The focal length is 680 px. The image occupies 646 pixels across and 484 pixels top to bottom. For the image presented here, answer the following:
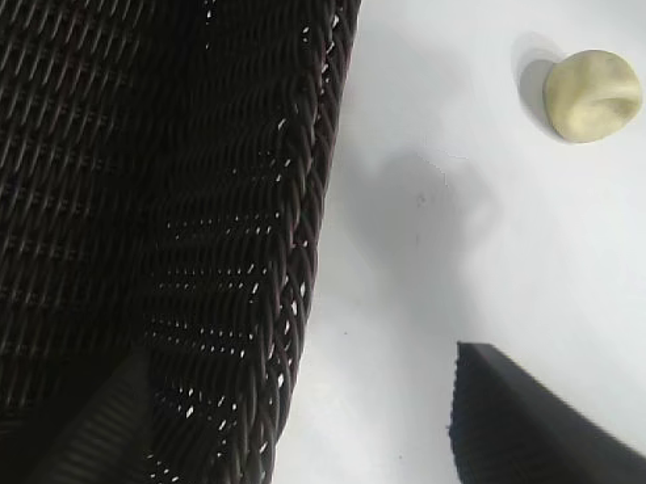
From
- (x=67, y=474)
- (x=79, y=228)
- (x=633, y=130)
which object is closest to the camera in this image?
(x=67, y=474)

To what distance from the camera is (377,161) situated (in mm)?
403

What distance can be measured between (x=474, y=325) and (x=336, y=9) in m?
0.22

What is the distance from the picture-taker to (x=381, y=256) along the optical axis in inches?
15.42

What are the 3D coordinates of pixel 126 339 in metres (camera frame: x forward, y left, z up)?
(0.312, 0.091, -0.045)

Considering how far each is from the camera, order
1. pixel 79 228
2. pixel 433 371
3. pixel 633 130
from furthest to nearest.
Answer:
pixel 633 130 → pixel 433 371 → pixel 79 228

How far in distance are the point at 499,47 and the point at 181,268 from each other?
0.965 feet

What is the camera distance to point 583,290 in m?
0.47

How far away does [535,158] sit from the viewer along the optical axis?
46.9 cm

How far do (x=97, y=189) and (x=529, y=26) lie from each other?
33.5 centimetres

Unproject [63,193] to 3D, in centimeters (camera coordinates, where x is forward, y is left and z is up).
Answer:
(31.0, 11.9, 2.2)

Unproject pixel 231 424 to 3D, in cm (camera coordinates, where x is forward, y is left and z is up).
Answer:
(23.1, 3.1, -6.2)

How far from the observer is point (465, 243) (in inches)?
16.69

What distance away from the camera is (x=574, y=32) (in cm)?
51.5

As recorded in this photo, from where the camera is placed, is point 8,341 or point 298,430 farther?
point 298,430

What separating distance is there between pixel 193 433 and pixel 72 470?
168mm

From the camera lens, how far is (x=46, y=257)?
302 mm

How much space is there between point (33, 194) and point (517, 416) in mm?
265

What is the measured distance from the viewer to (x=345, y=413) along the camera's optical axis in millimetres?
361

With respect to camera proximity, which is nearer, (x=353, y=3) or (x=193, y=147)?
(x=353, y=3)

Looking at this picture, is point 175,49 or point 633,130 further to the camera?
point 633,130

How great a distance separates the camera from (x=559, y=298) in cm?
45.5

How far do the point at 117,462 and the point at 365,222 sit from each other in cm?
29.9
